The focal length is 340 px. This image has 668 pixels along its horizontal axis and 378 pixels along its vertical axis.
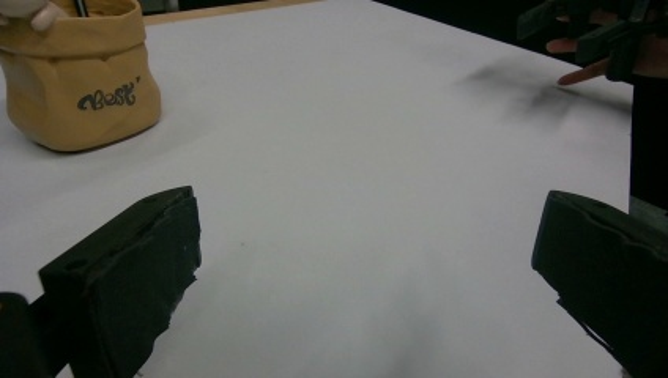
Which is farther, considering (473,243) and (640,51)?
(640,51)

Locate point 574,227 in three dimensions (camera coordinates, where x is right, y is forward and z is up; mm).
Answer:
(54, 76, -9)

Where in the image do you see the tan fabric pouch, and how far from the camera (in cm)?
(81,82), 19.2 cm

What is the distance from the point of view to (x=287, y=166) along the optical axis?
0.235 metres

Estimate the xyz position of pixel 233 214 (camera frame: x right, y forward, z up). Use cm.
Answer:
(-5.7, 19.3, -1.4)

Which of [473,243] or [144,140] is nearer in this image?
[473,243]

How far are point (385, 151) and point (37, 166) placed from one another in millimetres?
225

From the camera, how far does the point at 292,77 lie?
0.346 m

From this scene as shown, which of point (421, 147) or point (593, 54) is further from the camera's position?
point (593, 54)

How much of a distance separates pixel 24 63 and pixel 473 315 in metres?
0.265

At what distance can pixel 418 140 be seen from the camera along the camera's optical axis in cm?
28.6

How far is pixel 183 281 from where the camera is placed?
3.18 inches

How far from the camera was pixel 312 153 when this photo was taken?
25.0 cm

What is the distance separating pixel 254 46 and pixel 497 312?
365 millimetres

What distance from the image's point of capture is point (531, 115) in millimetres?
358

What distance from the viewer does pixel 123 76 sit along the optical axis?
0.684ft

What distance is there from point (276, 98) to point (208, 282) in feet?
0.639

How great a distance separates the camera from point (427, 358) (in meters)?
0.147
